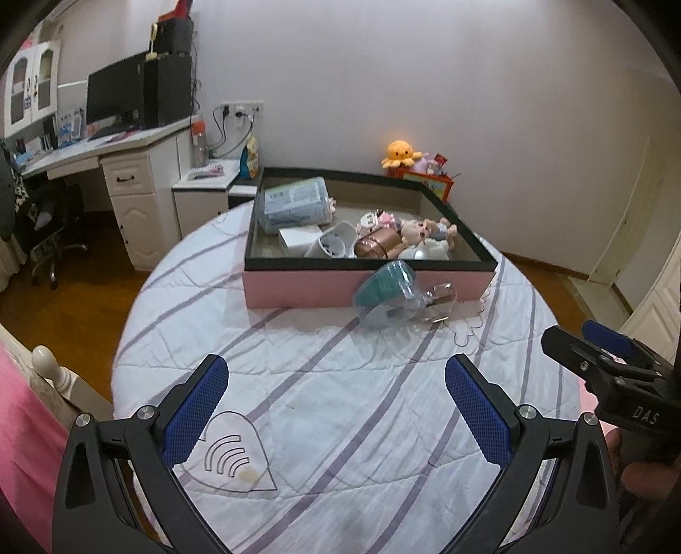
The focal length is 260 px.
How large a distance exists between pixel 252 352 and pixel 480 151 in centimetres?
167.1

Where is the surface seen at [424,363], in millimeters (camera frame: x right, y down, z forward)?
(84, 76, 223)

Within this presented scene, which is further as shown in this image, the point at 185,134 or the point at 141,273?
the point at 141,273

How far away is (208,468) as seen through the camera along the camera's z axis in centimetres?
12.7

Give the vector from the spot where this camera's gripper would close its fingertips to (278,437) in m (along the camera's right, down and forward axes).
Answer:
(-0.038, 0.074, 0.026)

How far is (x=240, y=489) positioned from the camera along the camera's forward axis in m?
0.122

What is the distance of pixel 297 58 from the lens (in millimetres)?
960

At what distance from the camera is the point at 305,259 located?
0.720 feet

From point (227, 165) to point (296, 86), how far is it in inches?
21.92

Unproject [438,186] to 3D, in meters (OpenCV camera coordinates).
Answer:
(0.547, -0.490, 1.239)

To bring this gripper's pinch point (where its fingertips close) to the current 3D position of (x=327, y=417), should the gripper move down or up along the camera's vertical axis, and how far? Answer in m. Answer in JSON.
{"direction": "down", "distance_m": 0.066}

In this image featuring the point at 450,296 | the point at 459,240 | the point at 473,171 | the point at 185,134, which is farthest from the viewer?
the point at 473,171

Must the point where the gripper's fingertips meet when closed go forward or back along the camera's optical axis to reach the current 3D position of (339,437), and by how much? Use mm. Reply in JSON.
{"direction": "forward", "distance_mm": 33}

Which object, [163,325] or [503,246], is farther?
[503,246]

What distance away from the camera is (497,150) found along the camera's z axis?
1261 mm

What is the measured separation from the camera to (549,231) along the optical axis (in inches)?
64.29

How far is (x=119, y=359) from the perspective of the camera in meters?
0.170

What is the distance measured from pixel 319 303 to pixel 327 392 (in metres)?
0.090

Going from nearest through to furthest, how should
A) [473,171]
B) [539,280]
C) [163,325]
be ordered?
1. [163,325]
2. [473,171]
3. [539,280]

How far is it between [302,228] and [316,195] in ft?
0.144

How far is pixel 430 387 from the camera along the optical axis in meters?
0.204

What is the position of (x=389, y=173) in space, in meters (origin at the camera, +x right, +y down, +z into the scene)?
(0.309, -0.602, 1.370)

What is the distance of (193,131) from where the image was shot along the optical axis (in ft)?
3.477

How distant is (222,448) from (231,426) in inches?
0.73

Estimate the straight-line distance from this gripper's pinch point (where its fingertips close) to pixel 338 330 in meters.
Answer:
0.108

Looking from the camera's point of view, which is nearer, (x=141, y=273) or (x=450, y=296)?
(x=450, y=296)

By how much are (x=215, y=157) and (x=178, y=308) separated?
1.395 m
